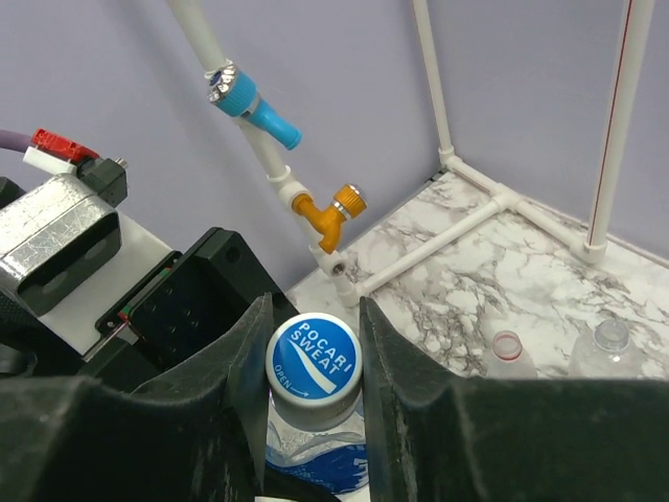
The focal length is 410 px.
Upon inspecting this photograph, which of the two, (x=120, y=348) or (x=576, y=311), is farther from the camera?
(x=576, y=311)

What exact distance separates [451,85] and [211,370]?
814 millimetres

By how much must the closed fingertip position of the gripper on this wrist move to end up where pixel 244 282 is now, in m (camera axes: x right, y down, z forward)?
(-0.039, -0.006, 0.047)

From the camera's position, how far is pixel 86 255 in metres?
0.155

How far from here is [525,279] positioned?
27.27 inches

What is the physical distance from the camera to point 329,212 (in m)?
0.492

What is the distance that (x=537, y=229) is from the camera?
751 mm

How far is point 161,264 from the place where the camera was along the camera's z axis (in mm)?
191

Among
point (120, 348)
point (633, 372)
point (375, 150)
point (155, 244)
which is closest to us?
point (120, 348)

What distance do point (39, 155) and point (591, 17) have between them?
59.8cm

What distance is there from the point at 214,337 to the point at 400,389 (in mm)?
153

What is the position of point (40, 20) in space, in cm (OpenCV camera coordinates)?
(-33.9, -26.6, 46.2)

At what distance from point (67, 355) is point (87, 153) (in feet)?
0.506

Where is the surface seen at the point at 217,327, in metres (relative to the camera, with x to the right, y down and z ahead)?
(-0.059, 0.037, 0.203)

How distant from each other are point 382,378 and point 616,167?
585 millimetres

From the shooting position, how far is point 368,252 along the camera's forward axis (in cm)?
84.8

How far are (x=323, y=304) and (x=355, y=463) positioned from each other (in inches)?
25.05

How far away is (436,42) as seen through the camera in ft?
2.409

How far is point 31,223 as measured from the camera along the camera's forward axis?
0.443ft

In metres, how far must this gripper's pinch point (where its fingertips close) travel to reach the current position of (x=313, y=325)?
0.027

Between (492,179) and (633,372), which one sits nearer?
(633,372)

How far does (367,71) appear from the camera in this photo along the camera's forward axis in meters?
0.731

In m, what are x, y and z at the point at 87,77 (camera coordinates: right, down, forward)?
(-0.316, -0.222, 0.511)

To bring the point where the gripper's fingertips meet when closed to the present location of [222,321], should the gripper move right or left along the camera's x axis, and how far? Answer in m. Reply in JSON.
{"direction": "left", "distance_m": 0.052}

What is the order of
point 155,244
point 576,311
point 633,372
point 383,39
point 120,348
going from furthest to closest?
point 383,39
point 576,311
point 633,372
point 155,244
point 120,348

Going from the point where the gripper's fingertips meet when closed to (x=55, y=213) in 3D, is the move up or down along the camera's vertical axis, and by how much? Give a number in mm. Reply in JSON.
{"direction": "up", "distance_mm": 33}

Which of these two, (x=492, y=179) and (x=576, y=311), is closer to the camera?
(x=576, y=311)
